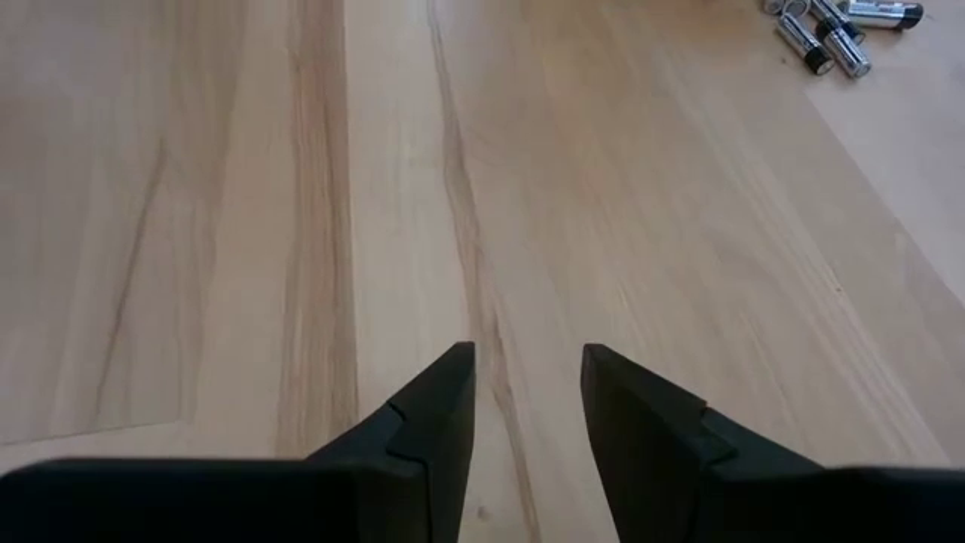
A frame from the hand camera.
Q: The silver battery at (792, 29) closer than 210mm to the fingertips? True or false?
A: false
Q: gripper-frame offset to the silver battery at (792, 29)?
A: right by 157mm, up by 88mm, forward by 198mm
